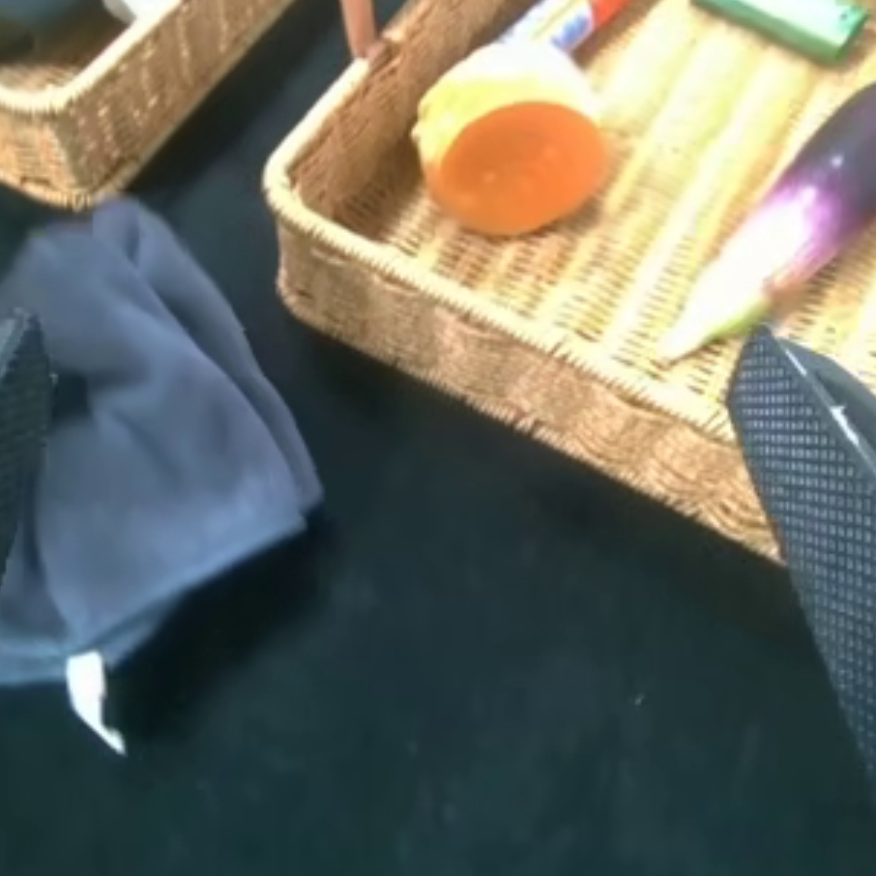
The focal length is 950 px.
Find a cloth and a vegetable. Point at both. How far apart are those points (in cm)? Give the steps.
Cloth: pixel (181, 480), depth ≈ 33.9 cm
Vegetable: pixel (862, 160), depth ≈ 37.9 cm
Difference across the image ≈ 29.8 cm
Depth difference = 37.9 - 33.9 = 4.0 cm
Straight-line distance = √(difference across the image² + depth difference²) = √(29.8² + 4.0²) = 30.1 cm
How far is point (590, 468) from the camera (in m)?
0.370
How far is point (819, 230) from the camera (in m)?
0.369
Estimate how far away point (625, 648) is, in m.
0.335
